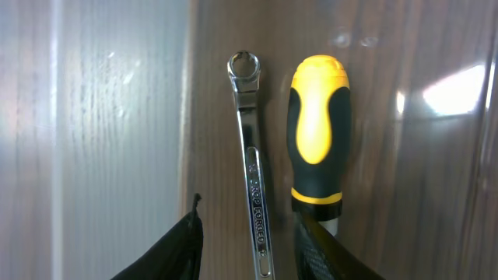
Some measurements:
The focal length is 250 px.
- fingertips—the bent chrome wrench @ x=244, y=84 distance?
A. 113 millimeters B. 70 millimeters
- B
